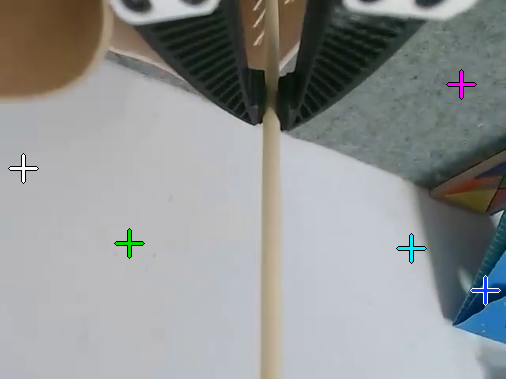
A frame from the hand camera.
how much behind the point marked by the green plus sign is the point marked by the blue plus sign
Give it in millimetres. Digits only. 100
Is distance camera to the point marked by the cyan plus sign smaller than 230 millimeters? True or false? False
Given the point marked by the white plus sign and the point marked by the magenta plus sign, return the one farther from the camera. point marked by the magenta plus sign
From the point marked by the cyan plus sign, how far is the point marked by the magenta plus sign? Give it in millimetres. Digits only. 195
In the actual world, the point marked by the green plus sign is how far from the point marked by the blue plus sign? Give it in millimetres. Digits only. 368
